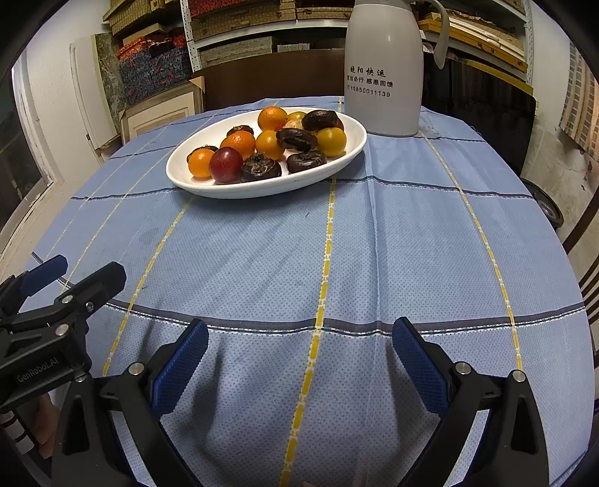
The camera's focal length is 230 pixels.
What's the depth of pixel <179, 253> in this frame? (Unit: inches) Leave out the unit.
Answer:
7.4
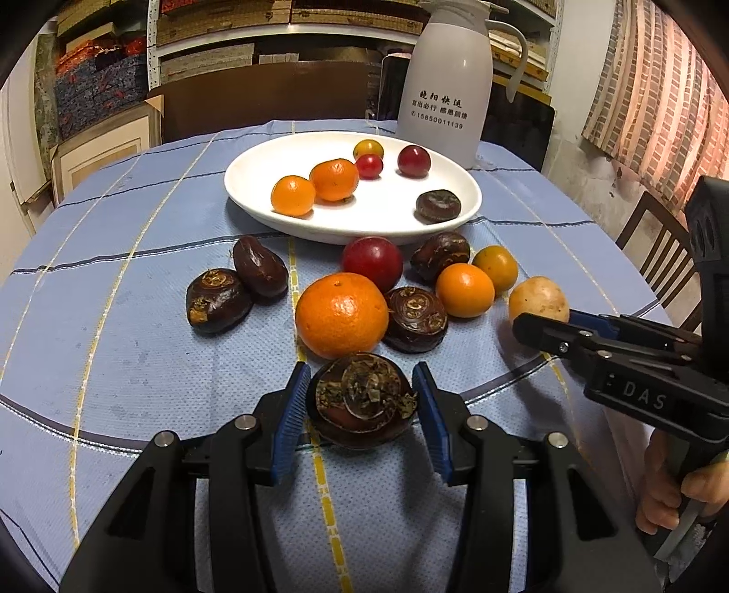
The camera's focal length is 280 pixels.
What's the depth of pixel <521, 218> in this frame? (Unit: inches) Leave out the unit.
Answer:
11.9
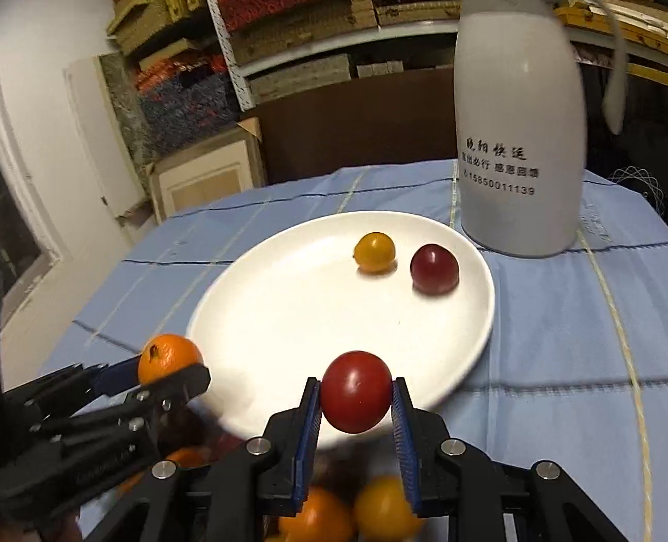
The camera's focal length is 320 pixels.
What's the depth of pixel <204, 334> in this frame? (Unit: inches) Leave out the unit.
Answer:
10.4
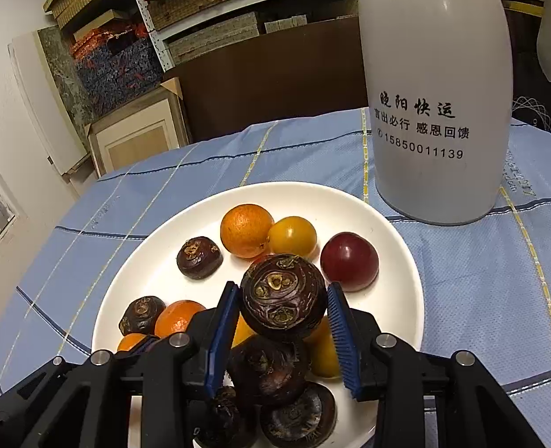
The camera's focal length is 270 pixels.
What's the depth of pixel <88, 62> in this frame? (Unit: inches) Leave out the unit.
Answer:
39.5
